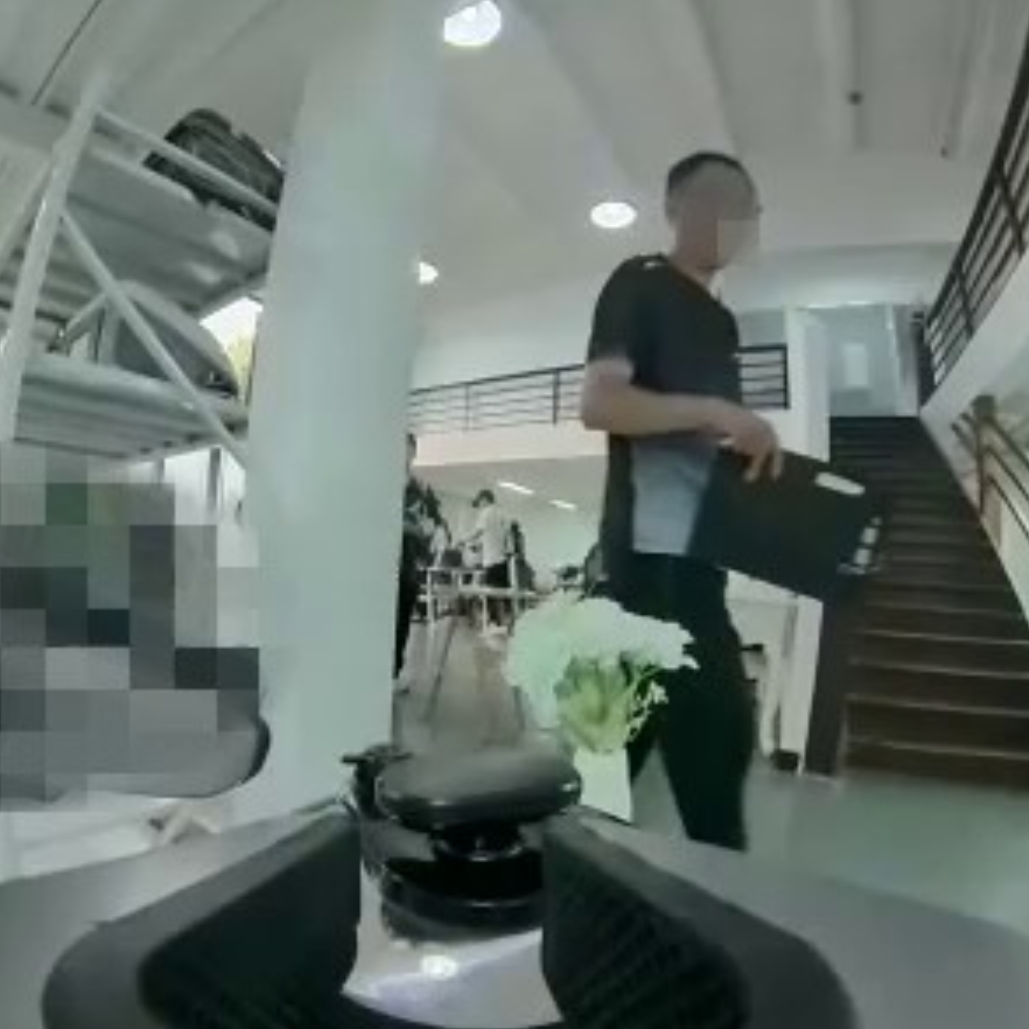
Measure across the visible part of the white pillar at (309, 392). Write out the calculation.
True span ≈ 30.2 cm
Endpoints: (253, 388), (403, 400)
Span in the image = √((403 − 253)² + (400 − 388)²) = 150 px
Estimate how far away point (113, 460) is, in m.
1.741
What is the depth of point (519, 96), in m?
4.700
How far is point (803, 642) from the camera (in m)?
2.105
